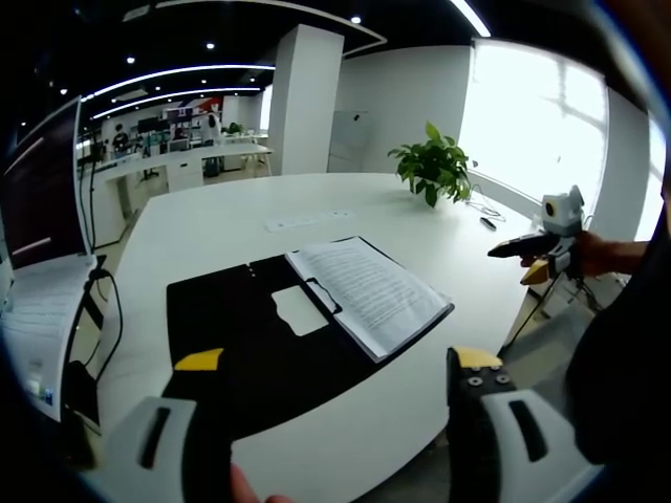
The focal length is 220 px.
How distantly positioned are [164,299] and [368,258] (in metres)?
0.444

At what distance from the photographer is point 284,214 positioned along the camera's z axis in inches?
26.86

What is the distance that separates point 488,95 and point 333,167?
9.304ft

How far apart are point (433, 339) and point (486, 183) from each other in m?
2.327

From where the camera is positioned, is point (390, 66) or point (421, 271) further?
point (390, 66)

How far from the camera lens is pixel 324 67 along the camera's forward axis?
2.180 metres

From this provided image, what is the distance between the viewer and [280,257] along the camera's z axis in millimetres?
477

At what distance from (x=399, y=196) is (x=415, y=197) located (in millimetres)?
102

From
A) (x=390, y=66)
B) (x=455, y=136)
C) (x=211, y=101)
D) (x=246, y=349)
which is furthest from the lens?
(x=211, y=101)

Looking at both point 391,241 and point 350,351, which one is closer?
point 350,351

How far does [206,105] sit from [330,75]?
5.463 meters

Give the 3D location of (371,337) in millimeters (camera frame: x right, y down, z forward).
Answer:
(50, 129, 311)

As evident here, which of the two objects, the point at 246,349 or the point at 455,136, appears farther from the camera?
the point at 455,136

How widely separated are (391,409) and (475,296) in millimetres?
339

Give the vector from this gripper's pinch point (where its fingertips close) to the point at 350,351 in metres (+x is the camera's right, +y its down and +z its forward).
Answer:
(0.015, 0.086, 0.181)

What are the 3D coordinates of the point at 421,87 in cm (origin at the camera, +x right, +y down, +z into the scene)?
(109.0, -213.2, 212.4)

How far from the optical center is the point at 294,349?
11.30 inches

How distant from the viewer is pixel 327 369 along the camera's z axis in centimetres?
26.6

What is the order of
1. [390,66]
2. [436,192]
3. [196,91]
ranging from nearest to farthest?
[436,192], [390,66], [196,91]

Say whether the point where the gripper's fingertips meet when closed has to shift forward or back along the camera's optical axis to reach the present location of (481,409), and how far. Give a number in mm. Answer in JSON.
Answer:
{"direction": "back", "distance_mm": 70}

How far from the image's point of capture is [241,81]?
4.851 meters

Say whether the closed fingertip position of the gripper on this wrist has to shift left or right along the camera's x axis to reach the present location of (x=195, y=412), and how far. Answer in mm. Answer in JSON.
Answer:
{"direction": "left", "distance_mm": 52}

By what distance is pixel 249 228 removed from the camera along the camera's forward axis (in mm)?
572

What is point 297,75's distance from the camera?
2093 mm

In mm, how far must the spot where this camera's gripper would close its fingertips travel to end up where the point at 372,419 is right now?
176

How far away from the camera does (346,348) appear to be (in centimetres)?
30.0

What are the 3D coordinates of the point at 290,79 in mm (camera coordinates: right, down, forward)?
(-583, -2142, 2076)
